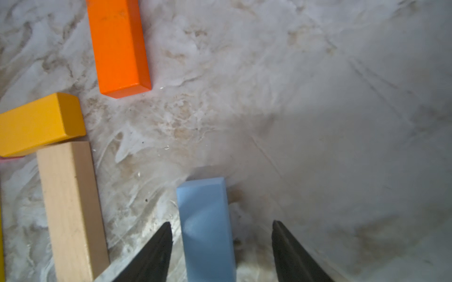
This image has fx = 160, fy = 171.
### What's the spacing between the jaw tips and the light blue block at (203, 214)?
0.6 inches

